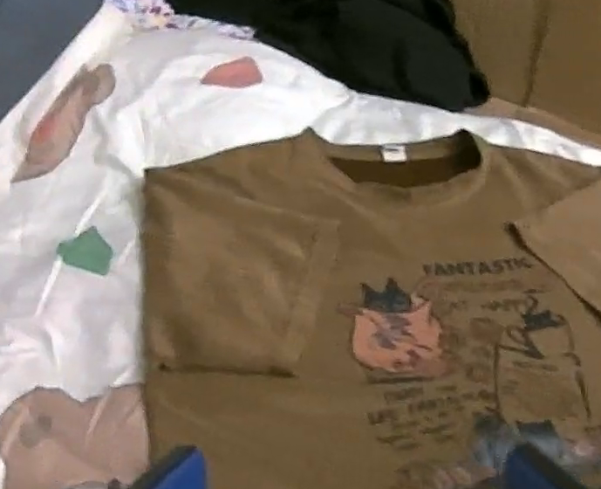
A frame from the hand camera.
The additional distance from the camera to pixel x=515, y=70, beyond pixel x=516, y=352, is 34.7 centimetres.
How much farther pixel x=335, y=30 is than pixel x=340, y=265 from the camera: 21.6 centimetres.
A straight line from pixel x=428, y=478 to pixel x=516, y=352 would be 15.7 centimetres long.
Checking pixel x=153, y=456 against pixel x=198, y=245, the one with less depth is pixel x=153, y=456.
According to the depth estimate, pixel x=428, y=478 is 43.3 centimetres from the camera.
